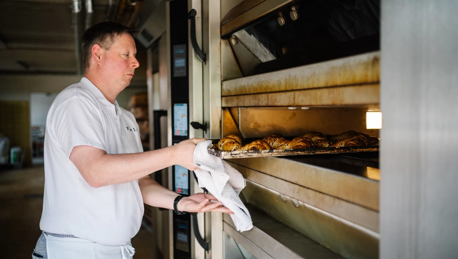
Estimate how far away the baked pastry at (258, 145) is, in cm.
155.1
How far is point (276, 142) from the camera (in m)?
1.681
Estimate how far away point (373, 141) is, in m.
1.790
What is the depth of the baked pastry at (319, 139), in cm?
175.5
